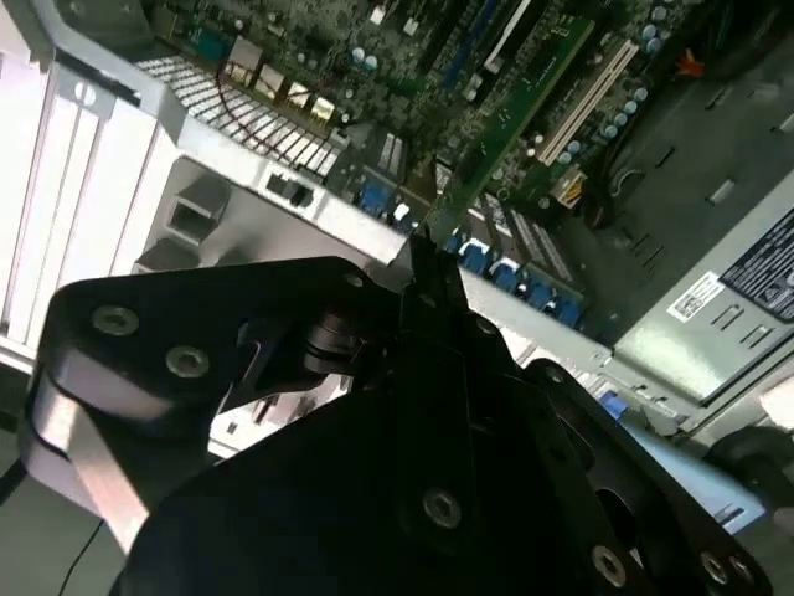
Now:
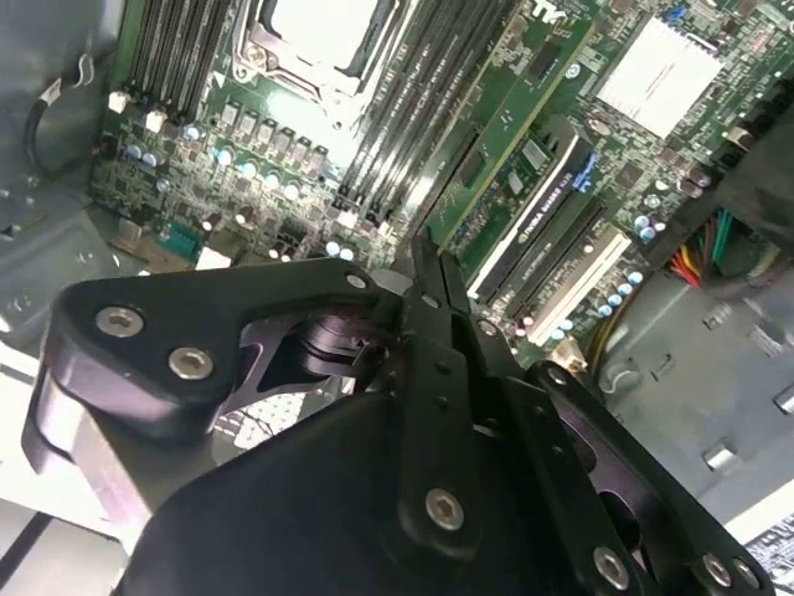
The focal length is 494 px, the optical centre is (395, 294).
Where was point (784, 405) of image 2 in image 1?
[781, 128]
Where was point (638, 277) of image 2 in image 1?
[643, 94]
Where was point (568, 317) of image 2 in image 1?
[576, 136]
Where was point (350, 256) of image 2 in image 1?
[373, 63]
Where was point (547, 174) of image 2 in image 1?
out of view
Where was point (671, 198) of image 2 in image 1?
[677, 11]
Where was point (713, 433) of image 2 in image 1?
[715, 180]
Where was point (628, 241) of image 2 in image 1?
[635, 48]
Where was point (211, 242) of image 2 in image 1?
[243, 37]
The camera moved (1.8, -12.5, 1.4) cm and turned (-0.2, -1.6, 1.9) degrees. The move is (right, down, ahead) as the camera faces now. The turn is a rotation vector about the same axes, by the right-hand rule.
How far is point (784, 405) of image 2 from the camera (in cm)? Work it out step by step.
In image 1: (781, 128)
Lens distortion: small
Corrected for the turn = (781, 128) rotated by (0.2, 1.6, -1.9) degrees = (798, 109)
Shift in y = 109 − 405 = -296 px
Pixels from centre = 109 − 294 = -185 px
Depth = (focal length × move down − pixels from centre × move ahead) ÷ shift = (494 × (-12.5) − (-185) × 1.4) ÷ (-296) = (-6175 − (-259)) ÷ (-296) = -5916 ÷ (-296) = 20.0 cm
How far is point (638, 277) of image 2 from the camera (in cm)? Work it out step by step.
In image 1: (643, 94)
Lens distortion: small
Corrected for the turn = (643, 94) rotated by (0.2, 1.6, -1.9) degrees = (654, 81)
Shift in y = 81 − 277 = -196 px
Pixels from centre = 81 − 294 = -213 px
Depth = (focal length × move down − pixels from centre × move ahead) ÷ shift = (494 × (-12.5) − (-213) × 1.4) ÷ (-196) = (-6175 − (-298.2)) ÷ (-196) = -5876.8 ÷ (-196) = 30.0 cm
